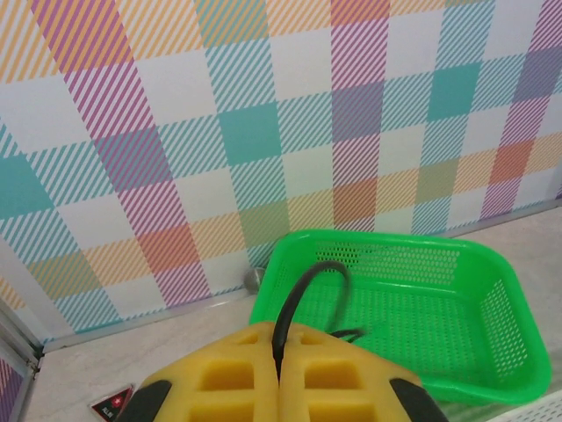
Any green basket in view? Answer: yes
